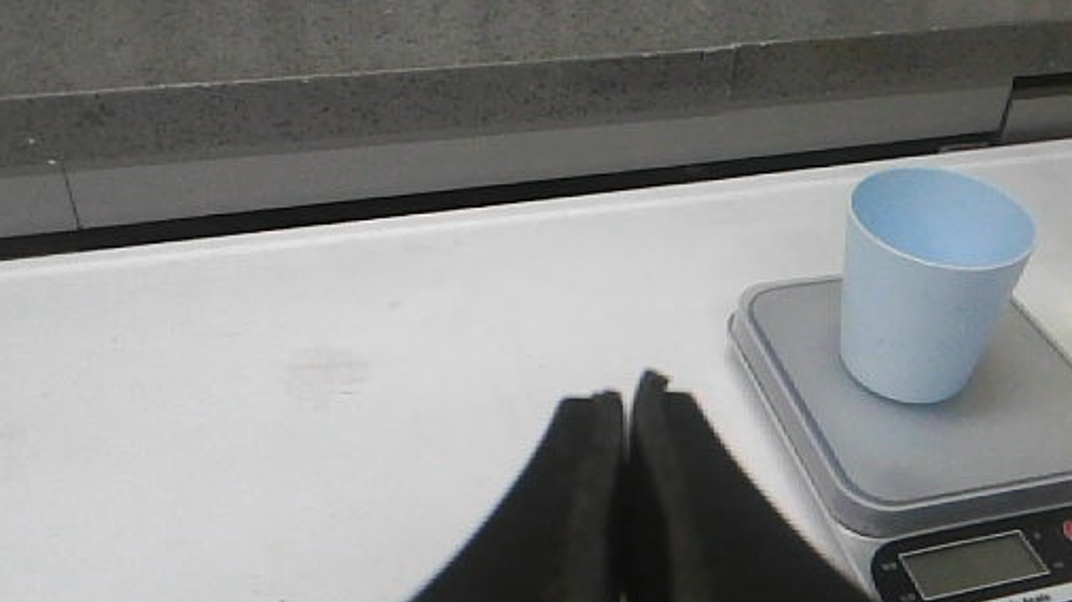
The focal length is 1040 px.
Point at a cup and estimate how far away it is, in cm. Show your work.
Position in the image: (935, 238)
Opposite edges: (869, 388), (962, 174)
Size in pixels = √((962 - 869)² + (388 - 174)²) = 233 px
Actual size ≈ 10.0 cm
Depth = focal length · actual size / size in pixels = 1040 · 10.0 / 233 = 44.6 cm
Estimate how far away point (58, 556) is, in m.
0.407
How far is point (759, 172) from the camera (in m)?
0.691
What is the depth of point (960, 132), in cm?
72.6
